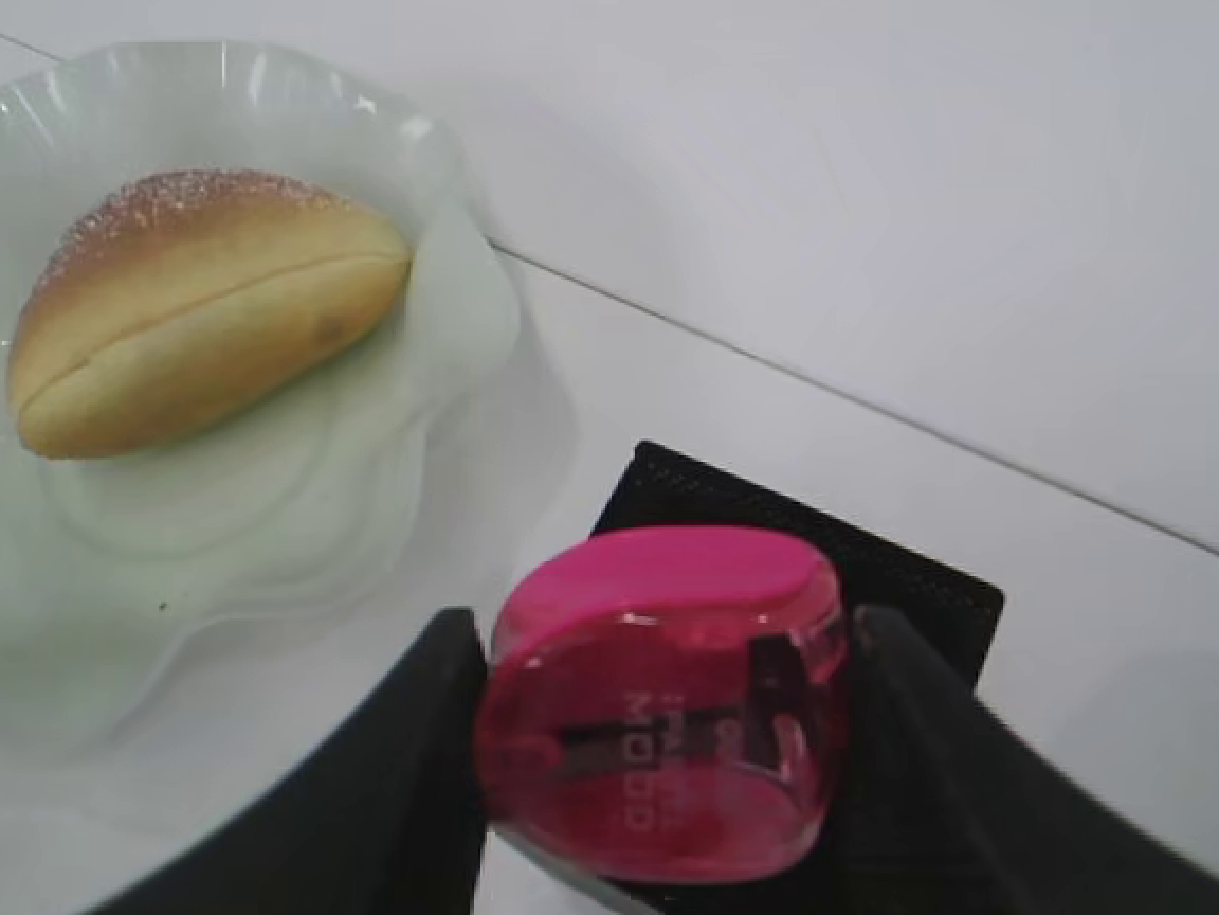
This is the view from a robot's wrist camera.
100 millimetres of clearance, enough for the bread? Answer in JSON.
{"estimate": true}
Which object lies further away from the lens, the bread or the pink pencil sharpener? Answer in JSON.
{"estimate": "bread"}
